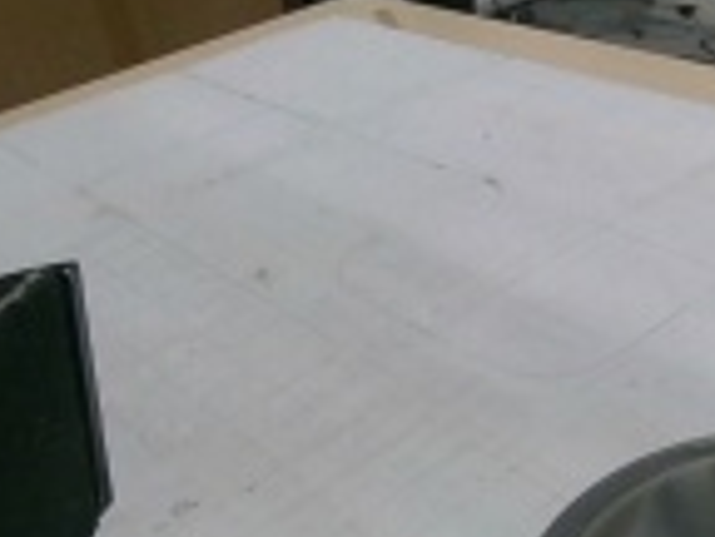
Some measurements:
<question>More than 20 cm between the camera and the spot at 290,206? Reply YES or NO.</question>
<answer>YES.</answer>
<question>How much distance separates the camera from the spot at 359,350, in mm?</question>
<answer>About 404 mm.</answer>
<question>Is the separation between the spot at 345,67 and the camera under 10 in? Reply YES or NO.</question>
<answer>NO.</answer>
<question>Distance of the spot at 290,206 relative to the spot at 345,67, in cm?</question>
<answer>About 20.1 cm.</answer>
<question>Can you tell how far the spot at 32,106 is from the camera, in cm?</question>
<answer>About 73.5 cm.</answer>
